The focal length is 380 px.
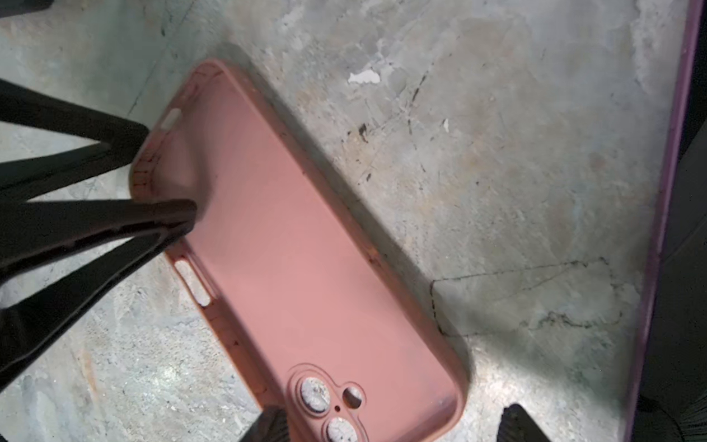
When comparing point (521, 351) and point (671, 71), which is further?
point (521, 351)

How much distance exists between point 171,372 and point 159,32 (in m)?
0.144

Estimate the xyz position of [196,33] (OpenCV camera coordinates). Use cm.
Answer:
(-6.1, -7.0, 15.5)

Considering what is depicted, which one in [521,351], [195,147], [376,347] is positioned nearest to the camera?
[521,351]

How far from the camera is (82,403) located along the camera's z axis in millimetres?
231

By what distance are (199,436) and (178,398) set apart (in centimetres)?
1.9

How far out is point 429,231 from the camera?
122 millimetres

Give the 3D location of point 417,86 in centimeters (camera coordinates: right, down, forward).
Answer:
(2.1, -4.0, 11.7)

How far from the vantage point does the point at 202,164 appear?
161mm

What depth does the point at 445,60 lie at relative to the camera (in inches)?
4.40

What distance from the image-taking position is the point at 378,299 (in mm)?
131

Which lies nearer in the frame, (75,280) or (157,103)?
(75,280)

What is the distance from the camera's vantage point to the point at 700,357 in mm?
86

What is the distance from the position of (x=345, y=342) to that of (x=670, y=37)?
0.129 m

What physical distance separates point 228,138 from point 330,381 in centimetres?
9.6

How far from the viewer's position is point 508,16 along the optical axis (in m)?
0.102

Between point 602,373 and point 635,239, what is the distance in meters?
0.038

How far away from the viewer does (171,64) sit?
163 mm

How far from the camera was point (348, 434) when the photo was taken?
14.7 cm

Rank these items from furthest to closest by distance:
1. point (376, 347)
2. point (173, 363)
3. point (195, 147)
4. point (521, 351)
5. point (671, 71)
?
point (173, 363), point (195, 147), point (376, 347), point (521, 351), point (671, 71)

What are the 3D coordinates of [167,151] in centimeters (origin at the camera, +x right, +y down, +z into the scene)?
(-7.8, -2.8, 16.9)

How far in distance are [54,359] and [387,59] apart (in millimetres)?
248

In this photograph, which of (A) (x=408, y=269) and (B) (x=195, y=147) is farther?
(B) (x=195, y=147)
